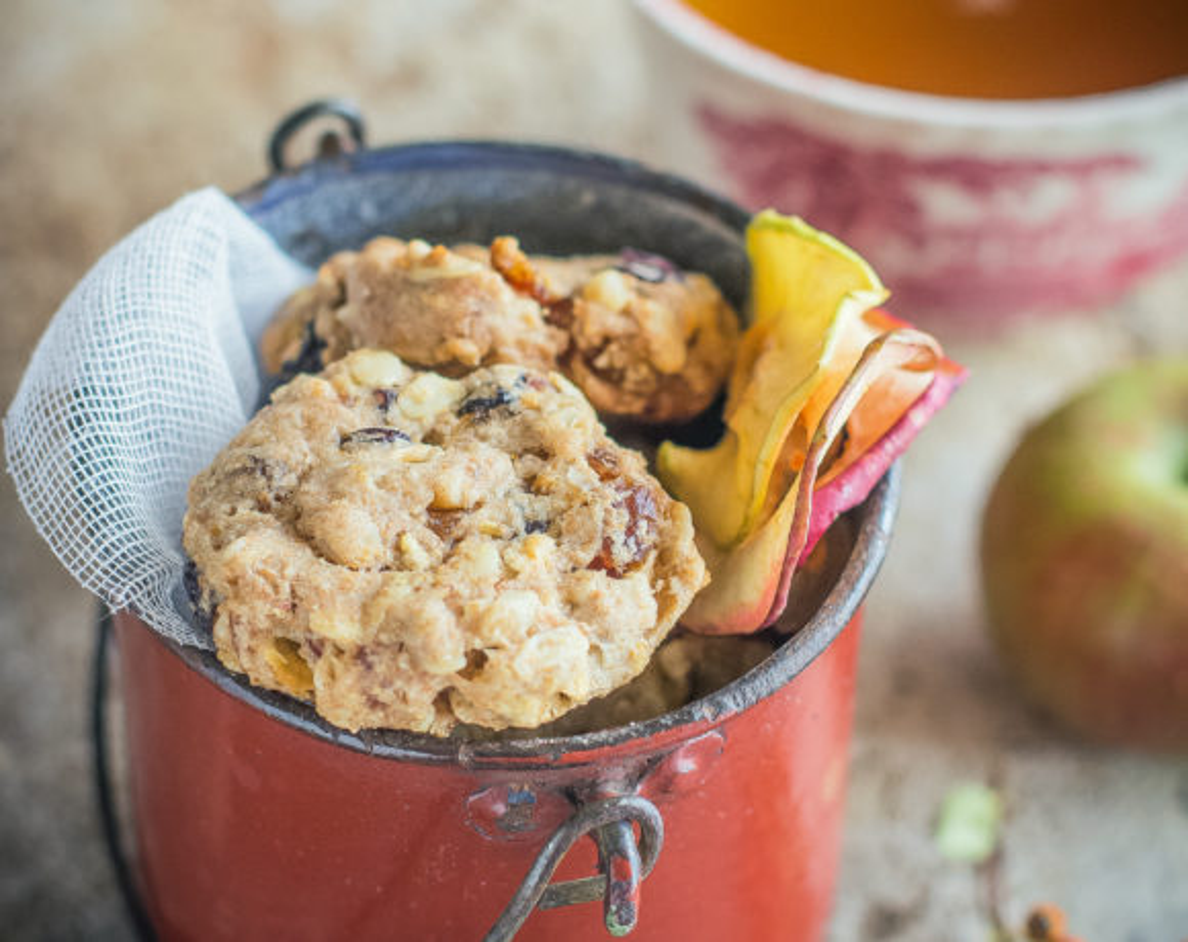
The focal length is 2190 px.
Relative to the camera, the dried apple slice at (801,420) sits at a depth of 0.283 m.
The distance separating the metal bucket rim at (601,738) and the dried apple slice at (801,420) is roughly 0.052 m.
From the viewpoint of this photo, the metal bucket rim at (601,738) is 0.259 m away.
